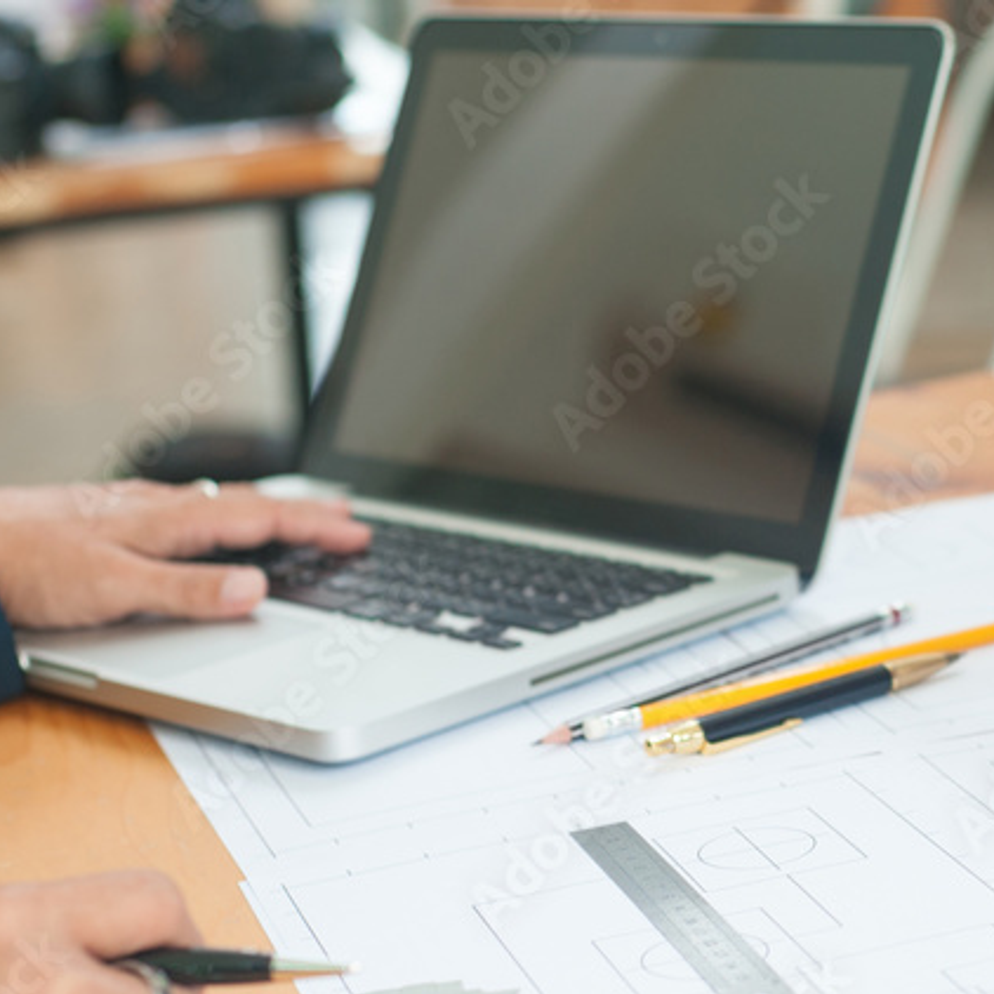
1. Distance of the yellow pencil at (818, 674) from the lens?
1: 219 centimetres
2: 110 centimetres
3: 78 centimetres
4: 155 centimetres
2
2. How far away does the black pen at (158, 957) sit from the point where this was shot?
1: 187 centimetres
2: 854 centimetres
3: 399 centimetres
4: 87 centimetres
4
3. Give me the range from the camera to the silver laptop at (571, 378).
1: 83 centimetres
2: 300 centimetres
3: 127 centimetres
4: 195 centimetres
3
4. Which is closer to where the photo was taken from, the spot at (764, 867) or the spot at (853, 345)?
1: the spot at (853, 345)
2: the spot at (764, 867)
2
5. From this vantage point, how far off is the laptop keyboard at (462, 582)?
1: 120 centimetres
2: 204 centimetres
1
